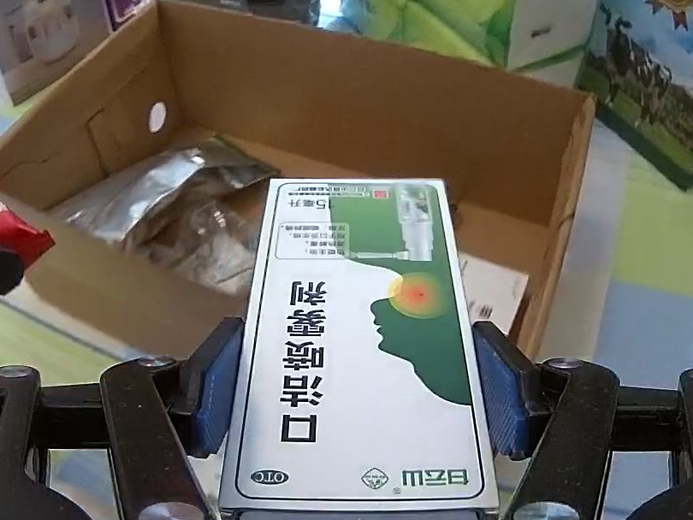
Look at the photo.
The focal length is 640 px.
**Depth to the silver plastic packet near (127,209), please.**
~39.3 cm

